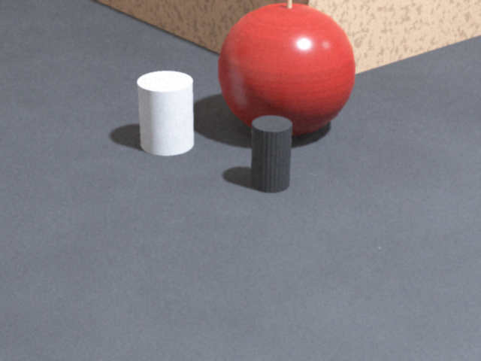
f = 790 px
Looking at the cap @ (270, 153) and the surface at (453, 43), the camera sits closer to the cap @ (270, 153).
Looking through the camera, the surface at (228, 239) is about 32.1 centimetres away.
In this image, the depth of the surface at (271, 87) is roughly 37.1 centimetres.
The photo places the cylinder @ (166, 113) at a depth of 37.7 centimetres.
